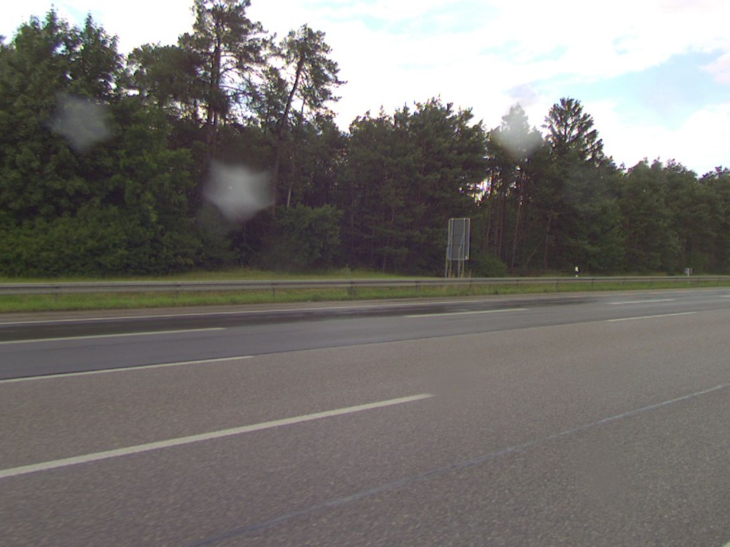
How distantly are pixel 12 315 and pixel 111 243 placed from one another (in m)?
14.4

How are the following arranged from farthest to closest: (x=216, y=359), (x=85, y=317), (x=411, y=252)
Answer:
(x=411, y=252), (x=85, y=317), (x=216, y=359)

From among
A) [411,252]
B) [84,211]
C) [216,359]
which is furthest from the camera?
[411,252]

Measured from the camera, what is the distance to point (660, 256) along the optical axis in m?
67.6

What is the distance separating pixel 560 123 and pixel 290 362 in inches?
2445

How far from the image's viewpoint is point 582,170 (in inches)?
2516

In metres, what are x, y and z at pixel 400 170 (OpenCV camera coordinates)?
(2.33, -6.61, 44.68)

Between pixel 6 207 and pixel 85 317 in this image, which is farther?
pixel 6 207

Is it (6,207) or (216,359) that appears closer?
(216,359)

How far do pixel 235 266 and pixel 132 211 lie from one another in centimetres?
978

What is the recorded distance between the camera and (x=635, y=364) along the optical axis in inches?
405

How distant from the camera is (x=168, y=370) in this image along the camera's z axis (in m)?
8.73

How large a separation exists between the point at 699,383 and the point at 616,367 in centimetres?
133

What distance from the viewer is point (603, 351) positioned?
11590 mm

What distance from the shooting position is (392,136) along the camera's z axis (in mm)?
47904

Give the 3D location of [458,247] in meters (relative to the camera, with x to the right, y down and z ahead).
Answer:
(4.69, -1.27, 34.65)

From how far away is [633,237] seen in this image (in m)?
69.0

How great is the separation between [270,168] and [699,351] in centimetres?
3829

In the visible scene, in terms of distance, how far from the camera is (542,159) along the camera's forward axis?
6059 centimetres

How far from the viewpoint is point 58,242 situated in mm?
28810

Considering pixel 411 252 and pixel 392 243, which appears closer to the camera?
pixel 392 243

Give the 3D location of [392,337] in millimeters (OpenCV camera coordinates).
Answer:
(518, 1187, 13193)

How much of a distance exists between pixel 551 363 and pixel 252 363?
439 centimetres
